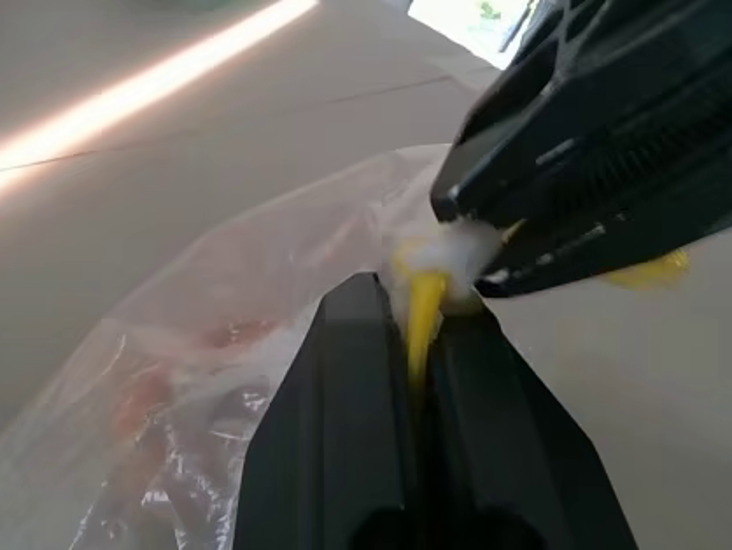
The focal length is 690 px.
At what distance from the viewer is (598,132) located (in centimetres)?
8.2

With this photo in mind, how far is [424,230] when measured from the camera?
85 millimetres

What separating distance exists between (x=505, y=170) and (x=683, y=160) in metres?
0.020

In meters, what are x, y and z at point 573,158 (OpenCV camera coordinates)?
(0.025, -0.014, 0.083)

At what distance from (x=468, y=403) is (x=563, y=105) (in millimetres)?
37

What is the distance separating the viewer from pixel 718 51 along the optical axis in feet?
0.268

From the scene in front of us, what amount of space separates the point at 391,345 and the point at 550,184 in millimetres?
29

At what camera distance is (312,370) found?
7.1 centimetres

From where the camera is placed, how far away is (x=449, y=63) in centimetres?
58.7

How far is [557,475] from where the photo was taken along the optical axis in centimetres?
6.4

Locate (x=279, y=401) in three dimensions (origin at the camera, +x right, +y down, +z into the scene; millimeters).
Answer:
(-9, 13, 70)

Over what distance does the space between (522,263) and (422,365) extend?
0.067ft

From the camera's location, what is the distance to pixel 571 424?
0.069 meters

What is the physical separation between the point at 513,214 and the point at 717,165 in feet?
0.077

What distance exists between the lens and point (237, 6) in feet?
1.724

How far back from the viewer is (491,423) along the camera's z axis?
0.218 ft

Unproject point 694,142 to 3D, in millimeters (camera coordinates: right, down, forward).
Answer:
(38, -16, 82)
